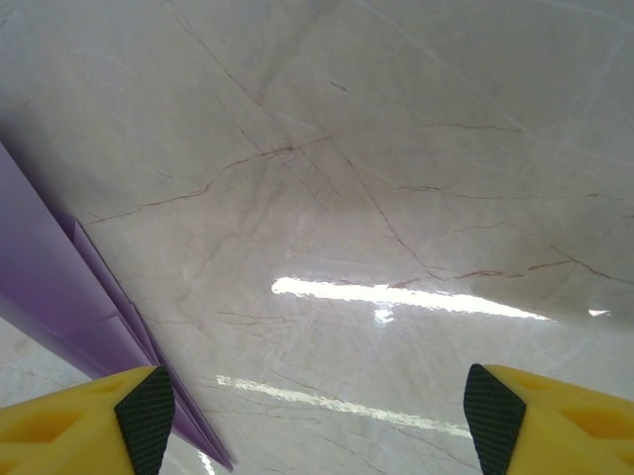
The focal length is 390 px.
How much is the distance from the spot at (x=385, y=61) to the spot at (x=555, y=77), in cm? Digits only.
4
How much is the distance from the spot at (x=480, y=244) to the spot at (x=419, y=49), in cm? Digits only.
5
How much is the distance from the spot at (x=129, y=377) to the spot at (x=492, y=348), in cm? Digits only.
10
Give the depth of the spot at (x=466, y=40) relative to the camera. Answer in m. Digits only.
0.09
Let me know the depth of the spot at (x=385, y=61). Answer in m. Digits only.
0.10
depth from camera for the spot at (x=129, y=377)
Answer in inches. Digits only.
3
